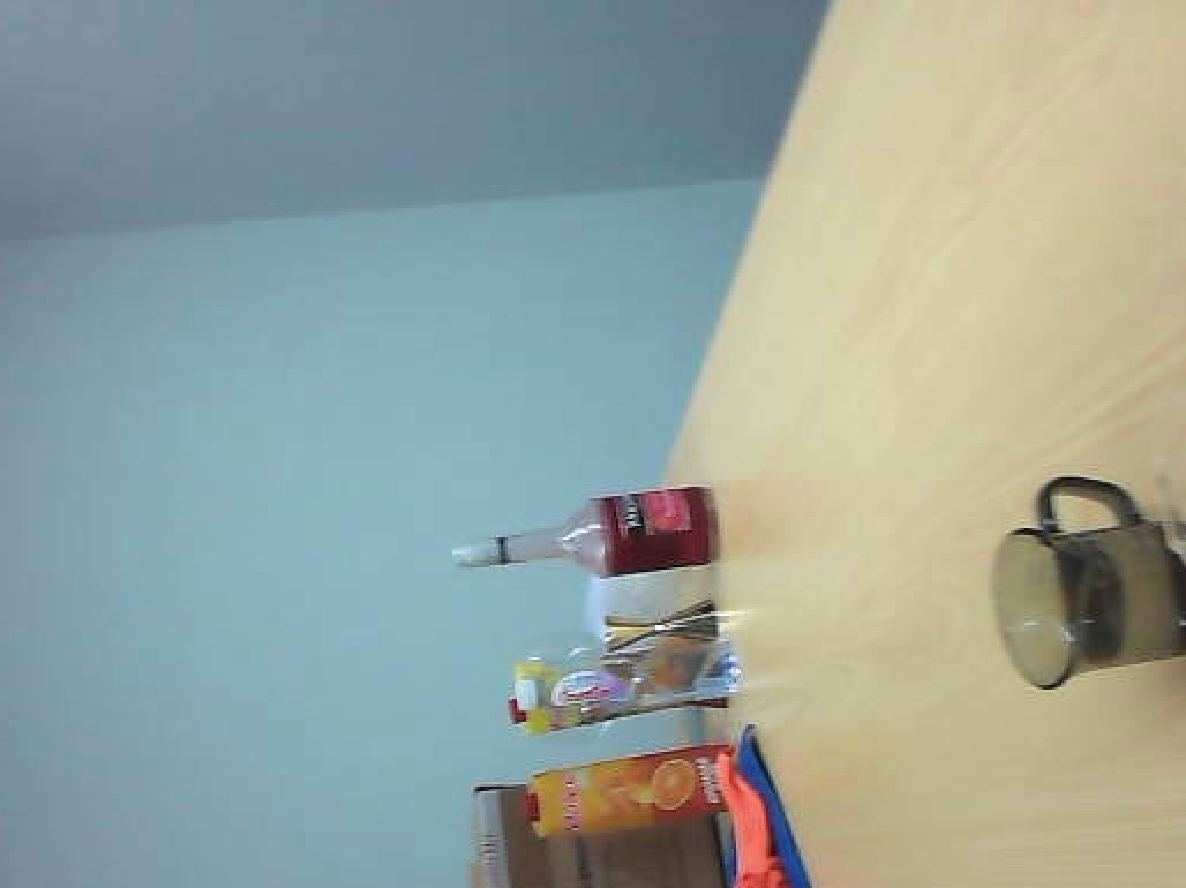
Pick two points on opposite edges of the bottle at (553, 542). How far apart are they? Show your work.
True span ≈ 28.9 cm
Endpoints: (452, 555), (713, 523)
Span in pixels = √((713 - 452)² + (555 - 523)²) = 263 px
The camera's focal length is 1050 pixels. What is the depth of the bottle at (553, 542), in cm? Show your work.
Depth = focal length · true span / span in pixels = 1050 · 28.9 / 263 = 115.4 cm
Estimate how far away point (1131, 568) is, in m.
0.366
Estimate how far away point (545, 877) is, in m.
1.323
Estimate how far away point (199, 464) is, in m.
2.442
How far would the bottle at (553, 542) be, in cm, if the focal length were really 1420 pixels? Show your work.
Depth = focal length · true span / span in pixels = 1420 · 28.9 / 263 = 156.0 cm
